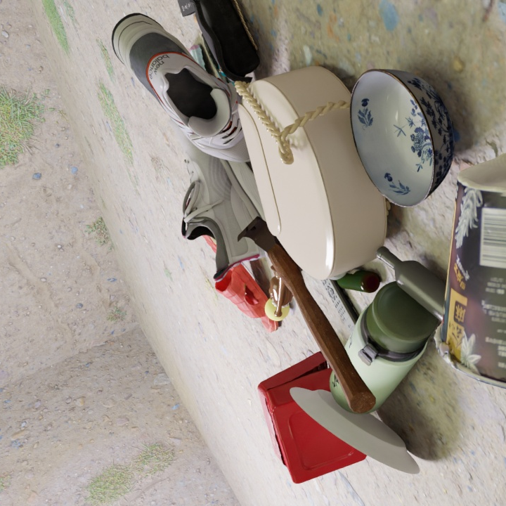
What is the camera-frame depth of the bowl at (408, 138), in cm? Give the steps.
Edge pixels: (401, 71), (402, 207)
Real span parallel to the image plane ≈ 11.0 cm
Span in pixels = √((402 − 401)² + (207 − 71)²) = 136 px
Focal length ≈ 640 px
Depth = focal length × real span / span in pixels = 640 × 11.0 / 136 = 51.8 cm
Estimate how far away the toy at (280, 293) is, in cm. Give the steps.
Edge pixels: (276, 269), (276, 321)
Real span parallel to the image plane ≈ 7.8 cm
Span in pixels = 321 − 269 = 52 px
Depth = focal length × real span / span in pixels = 640 × 7.8 / 52 = 96.0 cm
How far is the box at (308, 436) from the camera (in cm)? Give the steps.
Edge pixels: (286, 368), (329, 473)
Real span parallel to the image plane ≈ 16.8 cm
Span in pixels = √((329 − 286)² + (473 − 368)²) = 113 px
Depth = focal length × real span / span in pixels = 640 × 16.8 / 113 = 95.2 cm
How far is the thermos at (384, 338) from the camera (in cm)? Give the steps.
Edge pixels: (417, 301), (340, 406)
Real span parallel to the image plane ≈ 14.3 cm
Span in pixels = √((417 − 340)² + (406 − 301)²) = 130 px
Depth = focal length × real span / span in pixels = 640 × 14.3 / 130 = 70.4 cm
